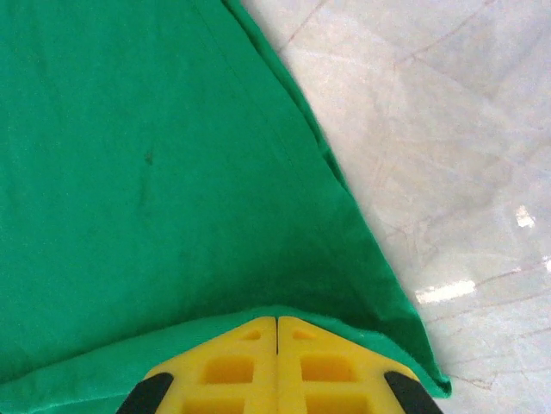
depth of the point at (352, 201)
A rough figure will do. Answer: 13 centimeters
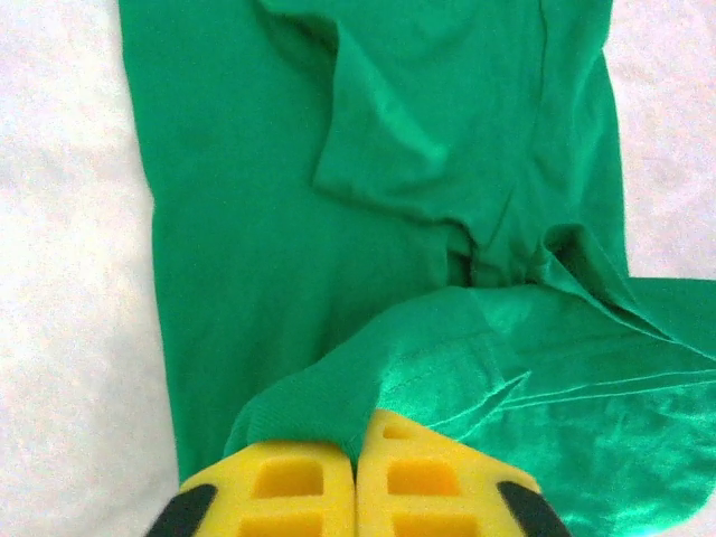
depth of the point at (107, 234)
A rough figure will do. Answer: 16 centimeters
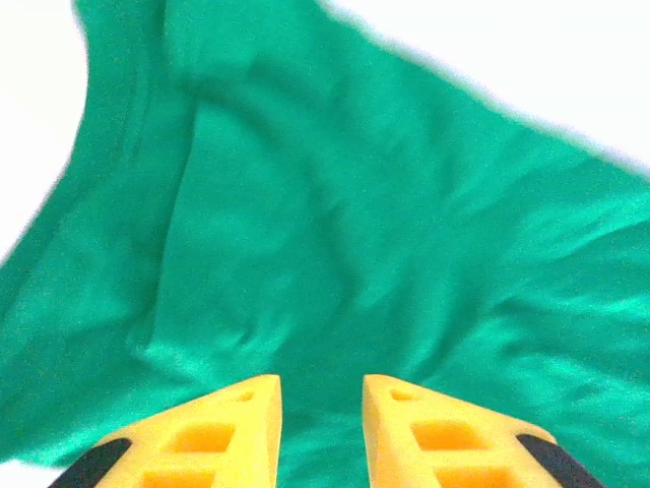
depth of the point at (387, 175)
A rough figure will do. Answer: 21 centimeters
